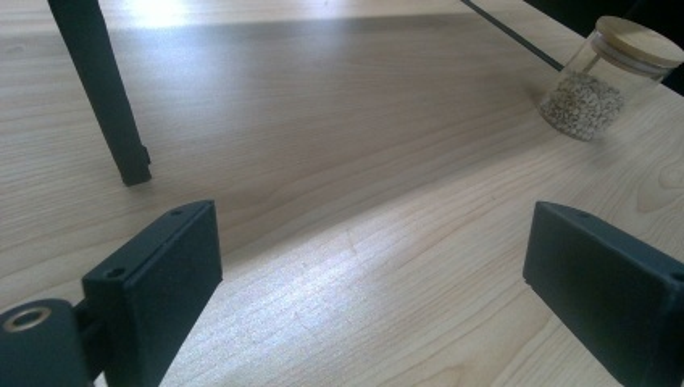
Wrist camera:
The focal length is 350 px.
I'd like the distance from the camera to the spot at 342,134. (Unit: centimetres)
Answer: Somewhere near 22.5 cm.
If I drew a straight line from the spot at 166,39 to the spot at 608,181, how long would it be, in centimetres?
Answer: About 33.9 cm.
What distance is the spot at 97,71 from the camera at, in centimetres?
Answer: I'd estimate 12.0 cm.
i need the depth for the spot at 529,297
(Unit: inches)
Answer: 6.7 in from the camera.
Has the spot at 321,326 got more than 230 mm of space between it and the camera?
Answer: No.
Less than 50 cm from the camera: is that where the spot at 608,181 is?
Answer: Yes.
